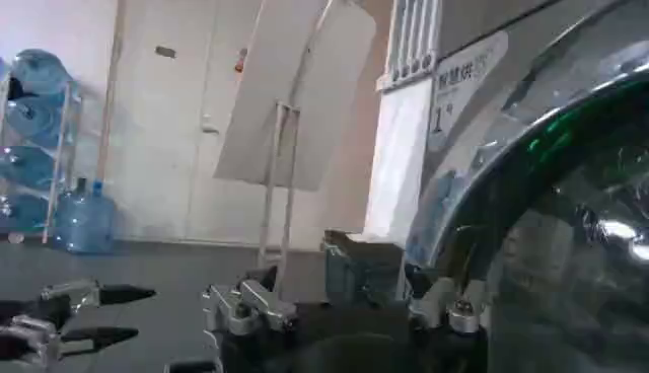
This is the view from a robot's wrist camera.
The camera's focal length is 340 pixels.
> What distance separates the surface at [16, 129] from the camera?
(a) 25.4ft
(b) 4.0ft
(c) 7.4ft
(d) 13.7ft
b
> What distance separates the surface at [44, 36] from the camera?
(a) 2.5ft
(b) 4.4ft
b
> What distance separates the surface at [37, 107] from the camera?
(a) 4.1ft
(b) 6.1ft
a
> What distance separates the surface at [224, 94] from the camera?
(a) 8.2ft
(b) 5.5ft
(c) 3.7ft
b
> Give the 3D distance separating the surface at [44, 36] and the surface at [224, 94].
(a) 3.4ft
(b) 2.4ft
b
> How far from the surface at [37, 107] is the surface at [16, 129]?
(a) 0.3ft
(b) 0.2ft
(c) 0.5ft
a
